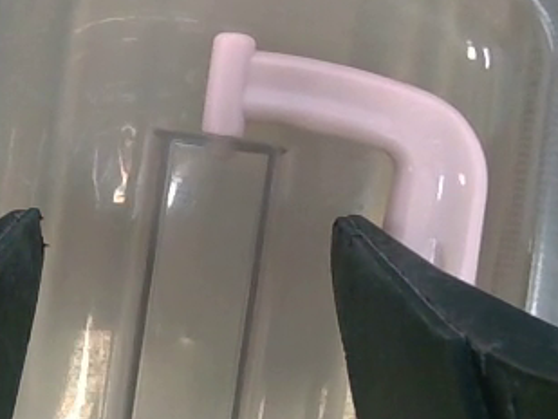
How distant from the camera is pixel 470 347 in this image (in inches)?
3.29

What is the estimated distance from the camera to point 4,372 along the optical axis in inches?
4.81

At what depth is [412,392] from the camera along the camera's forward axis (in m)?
0.10

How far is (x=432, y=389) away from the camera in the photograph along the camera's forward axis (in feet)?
0.31

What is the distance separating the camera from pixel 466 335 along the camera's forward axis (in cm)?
8.8

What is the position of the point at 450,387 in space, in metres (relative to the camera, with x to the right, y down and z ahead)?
(0.019, 0.020, 0.086)

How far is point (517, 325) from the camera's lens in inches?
3.65

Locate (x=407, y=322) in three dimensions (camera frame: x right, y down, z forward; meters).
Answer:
(0.017, 0.015, 0.102)

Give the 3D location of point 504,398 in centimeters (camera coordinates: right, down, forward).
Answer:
(2.1, 1.8, 7.3)

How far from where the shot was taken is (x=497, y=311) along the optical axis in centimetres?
9.8

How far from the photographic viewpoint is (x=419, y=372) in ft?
0.32

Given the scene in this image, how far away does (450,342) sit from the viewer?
0.284 ft
